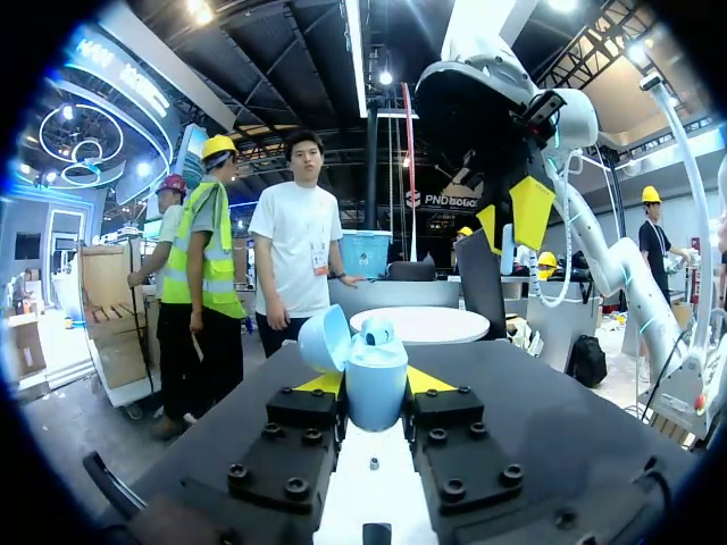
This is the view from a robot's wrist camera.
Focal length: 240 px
Give me the depth of pixel (342,191).
=> 5.78 m.
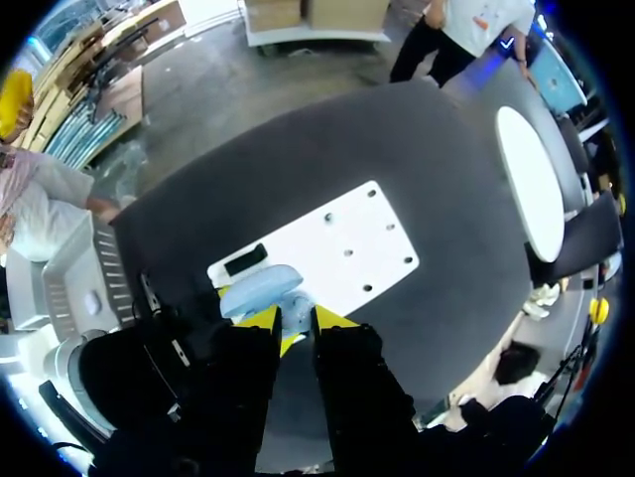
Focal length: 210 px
Give me the depth of pixel (449,315).
=> 0.30 m.
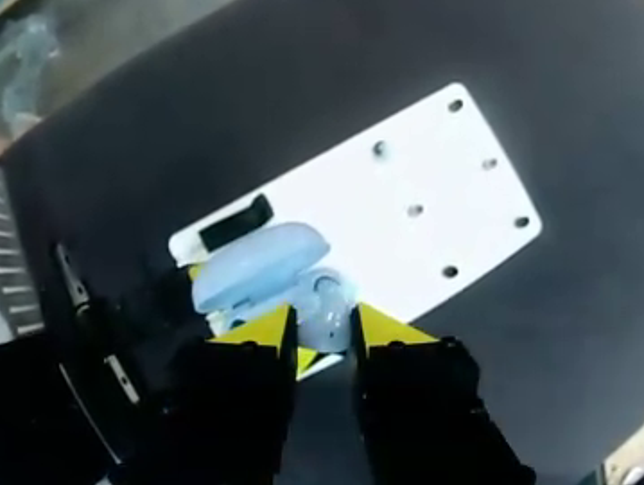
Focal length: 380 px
Give me the depth of pixel (521,83).
=> 0.31 m.
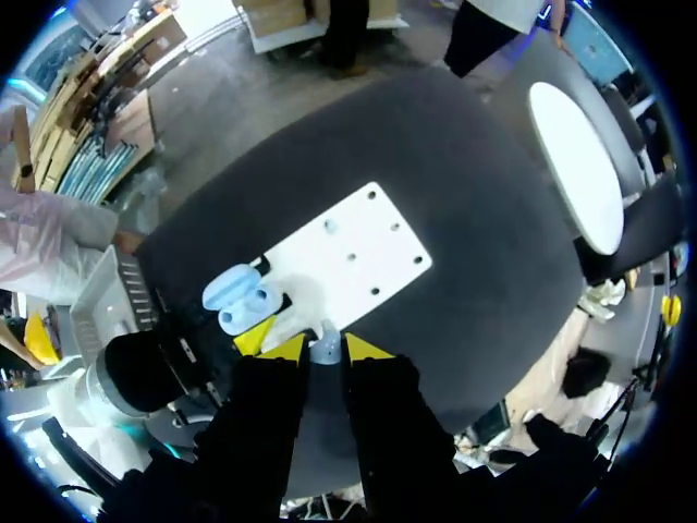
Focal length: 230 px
Give me the depth of pixel (373,240).
=> 0.34 m.
